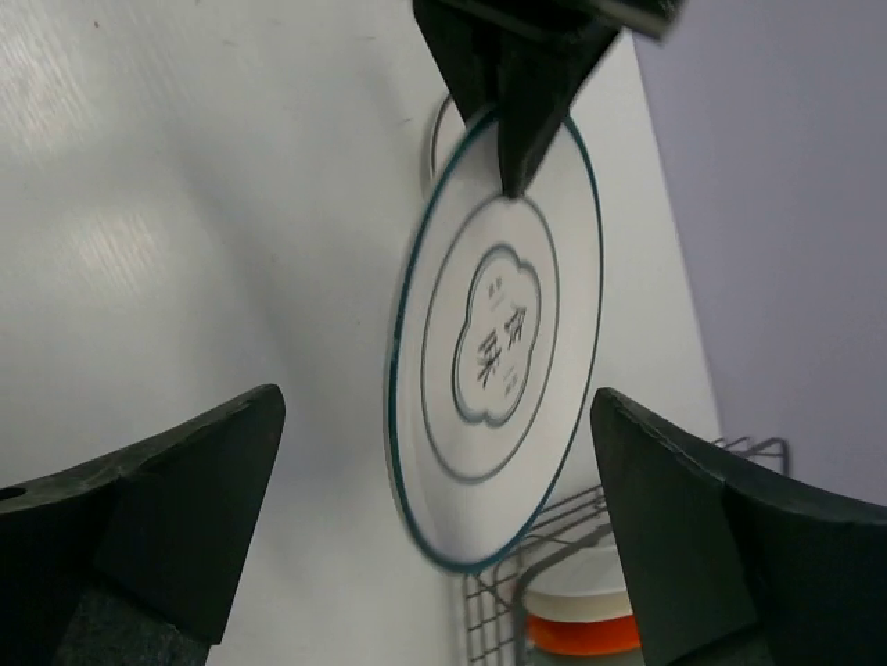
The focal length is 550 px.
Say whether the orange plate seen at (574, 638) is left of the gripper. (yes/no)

no

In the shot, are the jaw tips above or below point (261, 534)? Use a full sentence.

The jaw tips appear above point (261, 534) in the shot.

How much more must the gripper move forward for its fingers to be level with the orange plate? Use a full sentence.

For the fingertips to be even with the orange plate, the arm must advance 7 mm.

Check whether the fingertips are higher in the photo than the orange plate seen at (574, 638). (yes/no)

Yes.

